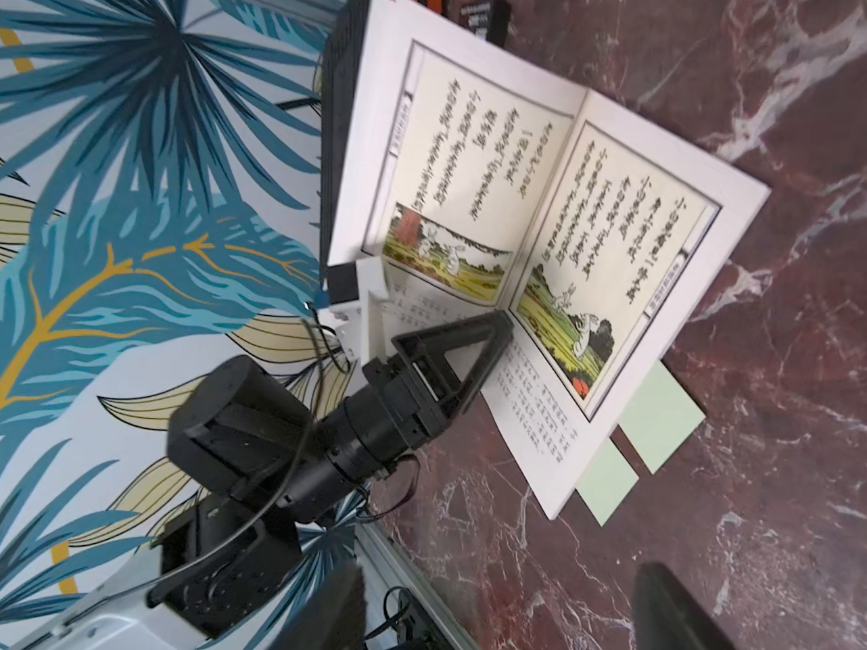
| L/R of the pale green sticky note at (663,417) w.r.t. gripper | right |
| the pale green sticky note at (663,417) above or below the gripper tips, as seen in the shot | above |
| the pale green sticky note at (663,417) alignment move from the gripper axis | right: 9.9 centimeters; down: 8.3 centimeters |
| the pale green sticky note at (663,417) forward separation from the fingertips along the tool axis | 16.2 centimeters |
